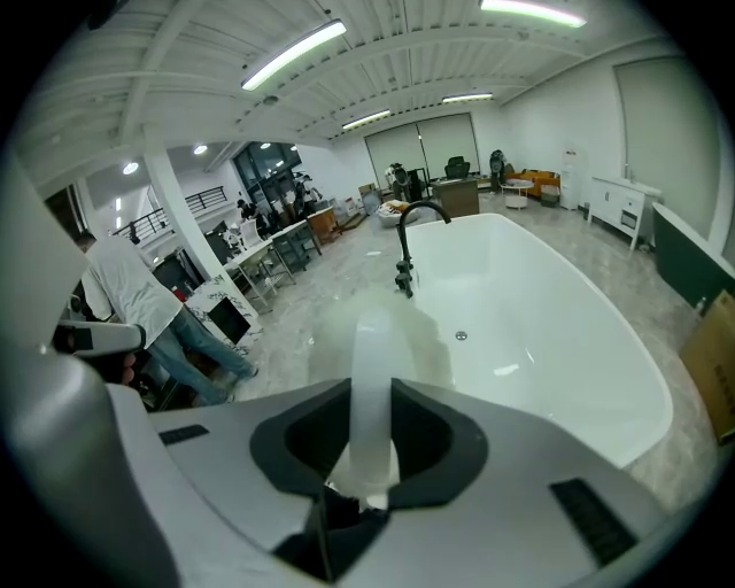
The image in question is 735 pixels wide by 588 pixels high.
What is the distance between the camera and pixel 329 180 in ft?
18.534

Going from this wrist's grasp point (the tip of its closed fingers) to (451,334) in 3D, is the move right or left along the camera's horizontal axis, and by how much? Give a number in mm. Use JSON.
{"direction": "right", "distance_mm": 479}

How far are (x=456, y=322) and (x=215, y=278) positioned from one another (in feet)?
6.966

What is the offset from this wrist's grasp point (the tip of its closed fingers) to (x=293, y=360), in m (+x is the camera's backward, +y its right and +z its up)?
(-1.244, -0.643, -0.460)

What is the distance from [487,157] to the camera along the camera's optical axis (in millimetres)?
3831

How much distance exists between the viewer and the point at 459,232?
45.80 inches

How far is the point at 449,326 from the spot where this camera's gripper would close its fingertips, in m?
1.023

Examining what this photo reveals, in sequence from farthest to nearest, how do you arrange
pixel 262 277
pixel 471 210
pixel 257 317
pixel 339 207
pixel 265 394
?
pixel 339 207 → pixel 262 277 → pixel 257 317 → pixel 471 210 → pixel 265 394

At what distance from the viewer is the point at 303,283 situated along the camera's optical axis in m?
2.614

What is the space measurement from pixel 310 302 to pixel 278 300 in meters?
0.753

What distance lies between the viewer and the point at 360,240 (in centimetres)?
347.0

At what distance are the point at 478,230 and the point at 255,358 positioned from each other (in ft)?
7.442

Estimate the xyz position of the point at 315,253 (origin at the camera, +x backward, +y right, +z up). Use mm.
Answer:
(-3818, -1273, 1051)

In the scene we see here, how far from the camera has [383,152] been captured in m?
4.903

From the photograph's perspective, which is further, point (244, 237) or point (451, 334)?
point (244, 237)

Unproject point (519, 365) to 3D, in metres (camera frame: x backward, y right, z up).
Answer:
(-0.658, 0.717, -0.322)

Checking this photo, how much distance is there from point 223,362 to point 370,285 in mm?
1629

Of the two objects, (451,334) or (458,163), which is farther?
(458,163)

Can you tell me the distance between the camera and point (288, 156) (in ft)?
17.769

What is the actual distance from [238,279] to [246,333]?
3.607 ft

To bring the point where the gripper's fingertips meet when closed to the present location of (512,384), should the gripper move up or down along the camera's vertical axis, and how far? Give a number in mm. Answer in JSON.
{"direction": "down", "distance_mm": 333}

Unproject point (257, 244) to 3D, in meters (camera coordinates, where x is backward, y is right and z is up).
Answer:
(-2.713, -2.013, 0.982)

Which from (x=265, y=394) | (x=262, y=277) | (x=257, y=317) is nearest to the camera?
(x=265, y=394)

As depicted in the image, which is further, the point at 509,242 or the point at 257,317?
the point at 257,317

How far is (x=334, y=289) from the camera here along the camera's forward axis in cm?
209.8

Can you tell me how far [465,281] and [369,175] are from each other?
5984mm

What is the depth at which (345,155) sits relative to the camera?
200.10 inches
